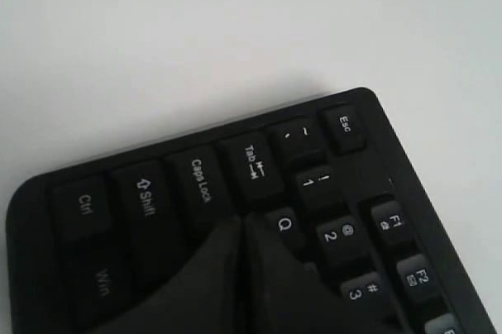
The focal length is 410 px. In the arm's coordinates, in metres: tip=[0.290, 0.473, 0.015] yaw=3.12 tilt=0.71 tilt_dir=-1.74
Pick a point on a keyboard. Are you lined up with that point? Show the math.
Keyboard: pixel (97, 258)
Spot straight below the gripper: (230, 269)
Offset right in the picture ≈ -0.043 m
Offset up in the picture ≈ 0.002 m
Picture right, in the arm's axes = (cos(yaw), sin(yaw)) = (cos(3.12), sin(3.12)) = (-1.000, 0.022)
Picture up, in the arm's axes = (-sin(yaw), cos(yaw)) = (-0.022, -1.000)
Move = offset right * picture right + offset up * picture up = -0.043 * (-1.000, 0.022) + 0.002 * (-0.022, -1.000) = (0.043, -0.003) m
Goal = tip + move = (0.290, 0.473) + (0.043, -0.003) = (0.333, 0.470) m
Length of the move = sqrt(0.043^2 + (-0.003)^2) = 0.043 m
Lined up (within 0.02 m)? 0.043 >= 0.02, so no
